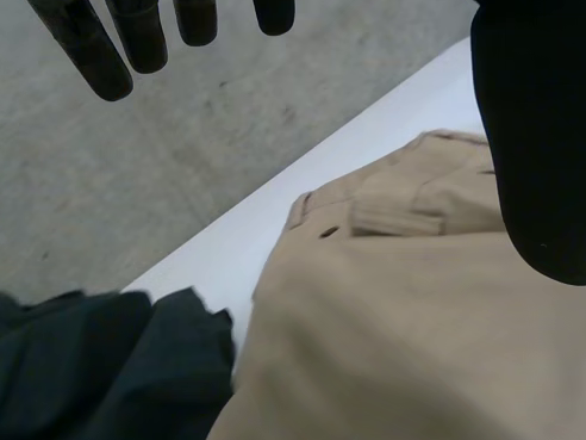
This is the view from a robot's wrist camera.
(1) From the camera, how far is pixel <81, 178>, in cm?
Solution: 62.7
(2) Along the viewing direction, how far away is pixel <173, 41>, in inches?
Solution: 26.2
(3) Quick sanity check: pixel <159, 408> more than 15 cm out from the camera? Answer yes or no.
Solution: yes
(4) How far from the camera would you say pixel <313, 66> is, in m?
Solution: 0.786
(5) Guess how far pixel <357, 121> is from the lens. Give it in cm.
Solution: 80.8
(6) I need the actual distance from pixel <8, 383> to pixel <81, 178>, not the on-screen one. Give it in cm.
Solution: 40.1
